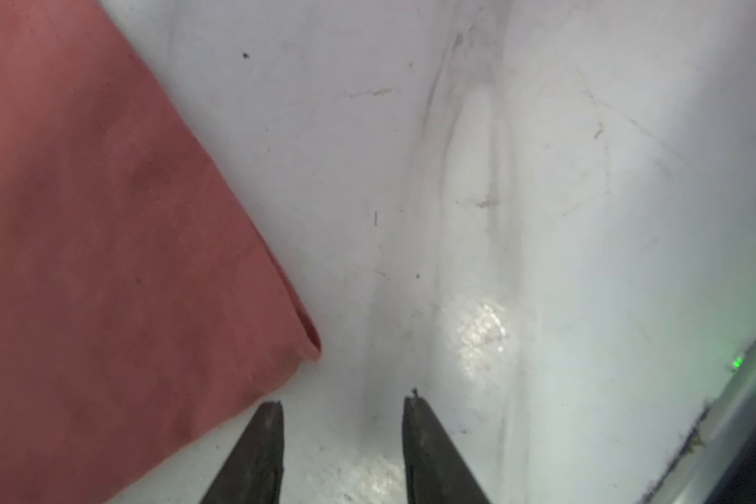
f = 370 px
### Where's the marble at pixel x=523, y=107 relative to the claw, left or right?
Right

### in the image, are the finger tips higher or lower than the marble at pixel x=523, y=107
Lower

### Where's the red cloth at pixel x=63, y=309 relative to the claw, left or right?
Left

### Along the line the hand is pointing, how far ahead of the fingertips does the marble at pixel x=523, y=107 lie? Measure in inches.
2 inches

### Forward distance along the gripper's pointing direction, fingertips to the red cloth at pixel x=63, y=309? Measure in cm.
3 centimetres

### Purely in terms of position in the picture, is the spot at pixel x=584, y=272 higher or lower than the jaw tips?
Higher

